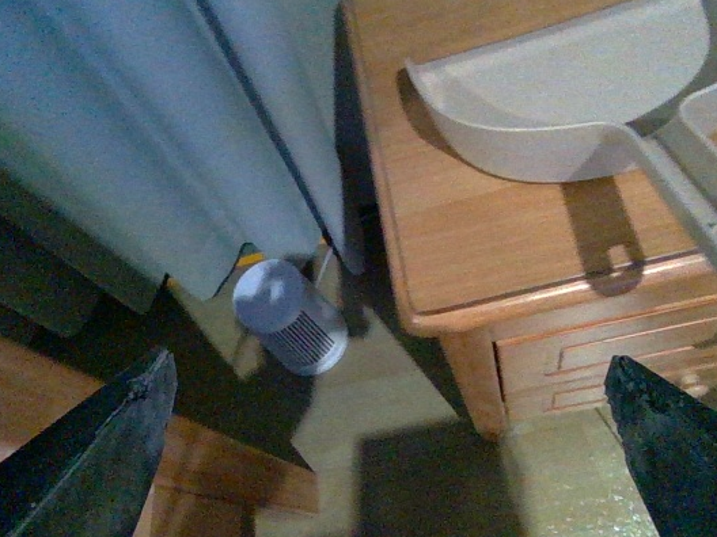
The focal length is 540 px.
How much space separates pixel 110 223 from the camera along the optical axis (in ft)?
2.398

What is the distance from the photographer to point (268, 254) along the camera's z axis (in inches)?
34.03

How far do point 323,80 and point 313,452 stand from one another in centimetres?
53.8

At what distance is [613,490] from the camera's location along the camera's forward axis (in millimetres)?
684

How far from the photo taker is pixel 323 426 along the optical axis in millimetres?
844

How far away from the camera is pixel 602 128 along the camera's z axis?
0.296m

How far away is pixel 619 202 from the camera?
13.37 inches

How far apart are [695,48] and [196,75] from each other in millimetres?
467

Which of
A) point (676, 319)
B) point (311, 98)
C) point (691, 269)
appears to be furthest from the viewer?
point (311, 98)

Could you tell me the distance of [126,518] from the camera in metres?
0.085

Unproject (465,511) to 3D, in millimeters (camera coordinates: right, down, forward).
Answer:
(140, 320, 719)

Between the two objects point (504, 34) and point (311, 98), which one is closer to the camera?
point (504, 34)

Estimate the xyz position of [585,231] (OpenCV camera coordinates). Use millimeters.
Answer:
(140, -23, 337)

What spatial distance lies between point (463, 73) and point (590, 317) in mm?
212

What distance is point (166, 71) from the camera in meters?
0.560

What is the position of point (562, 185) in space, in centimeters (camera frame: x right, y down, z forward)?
(13.4, -5.5, 35.9)

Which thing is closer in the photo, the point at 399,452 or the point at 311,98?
the point at 311,98

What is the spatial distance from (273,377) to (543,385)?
517 millimetres

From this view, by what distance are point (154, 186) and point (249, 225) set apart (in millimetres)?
145

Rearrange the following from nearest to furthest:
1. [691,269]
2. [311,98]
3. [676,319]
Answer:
1. [691,269]
2. [676,319]
3. [311,98]

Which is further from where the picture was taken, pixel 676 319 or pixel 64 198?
pixel 64 198

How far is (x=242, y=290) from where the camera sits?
2.561 ft

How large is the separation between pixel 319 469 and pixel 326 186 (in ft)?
1.374
